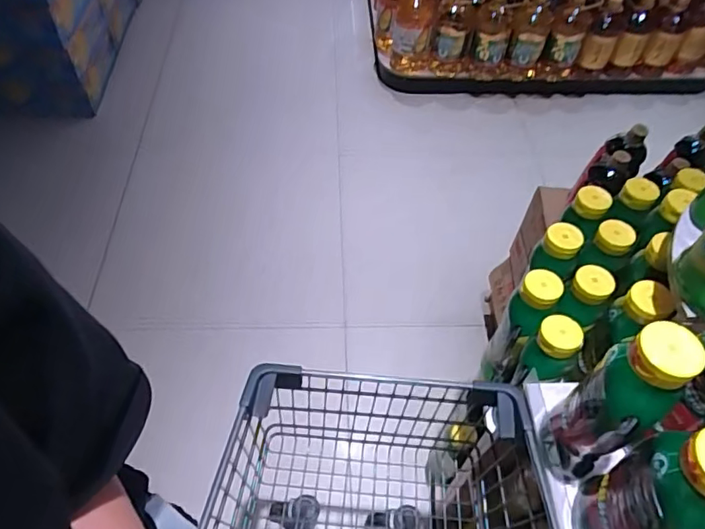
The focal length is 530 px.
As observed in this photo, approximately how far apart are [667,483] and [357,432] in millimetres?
518

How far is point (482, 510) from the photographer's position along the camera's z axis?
83.3 centimetres

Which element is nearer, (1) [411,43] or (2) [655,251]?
(2) [655,251]

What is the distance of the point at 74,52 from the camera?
2326mm

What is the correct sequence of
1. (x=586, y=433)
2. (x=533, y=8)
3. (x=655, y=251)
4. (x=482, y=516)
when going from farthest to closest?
(x=533, y=8) > (x=482, y=516) > (x=655, y=251) > (x=586, y=433)

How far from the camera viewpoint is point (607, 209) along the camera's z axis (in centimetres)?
84.2

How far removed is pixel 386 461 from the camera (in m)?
0.90

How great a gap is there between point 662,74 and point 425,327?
1.75m

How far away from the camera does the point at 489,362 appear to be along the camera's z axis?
885 mm

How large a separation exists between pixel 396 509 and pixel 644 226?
1.988ft

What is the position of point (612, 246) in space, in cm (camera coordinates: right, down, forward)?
(38.7, -2.7, 79.5)

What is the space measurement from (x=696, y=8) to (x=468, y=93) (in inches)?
36.32

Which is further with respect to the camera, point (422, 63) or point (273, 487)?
point (422, 63)

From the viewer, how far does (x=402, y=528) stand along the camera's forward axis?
0.88 m

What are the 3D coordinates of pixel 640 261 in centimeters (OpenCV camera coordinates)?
(40.1, -0.4, 74.2)

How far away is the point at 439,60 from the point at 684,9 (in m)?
0.94

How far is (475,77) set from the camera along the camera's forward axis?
2.46 metres

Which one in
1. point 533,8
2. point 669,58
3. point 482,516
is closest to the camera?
point 482,516

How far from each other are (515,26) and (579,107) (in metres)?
0.50

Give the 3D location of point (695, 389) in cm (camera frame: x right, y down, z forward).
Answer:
(34.1, 12.4, 52.8)

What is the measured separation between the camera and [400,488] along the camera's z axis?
89.7cm

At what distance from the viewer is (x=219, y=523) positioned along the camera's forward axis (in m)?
0.61

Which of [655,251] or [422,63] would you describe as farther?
[422,63]
